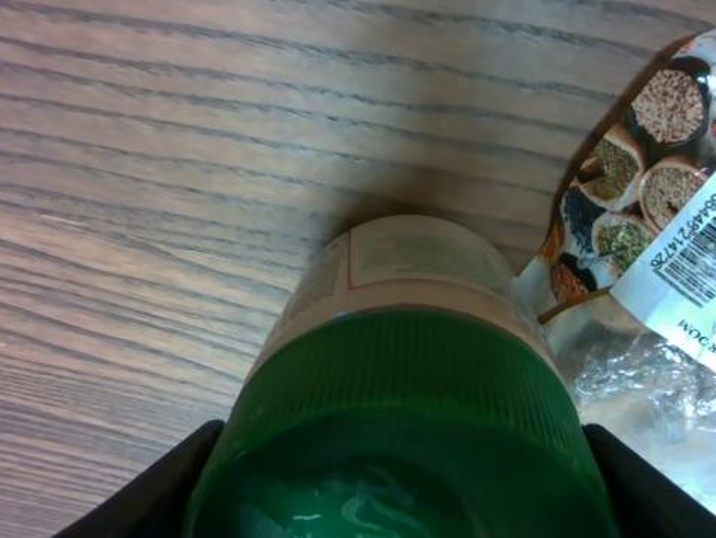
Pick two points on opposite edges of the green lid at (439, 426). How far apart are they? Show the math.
Physical size ≈ 5.6 cm
Opposite edges: (227, 426), (579, 426)
Size in pixels = 579 − 227 = 352 px
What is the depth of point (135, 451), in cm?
17.3
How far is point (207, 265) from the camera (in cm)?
14.5
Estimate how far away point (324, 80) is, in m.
0.12
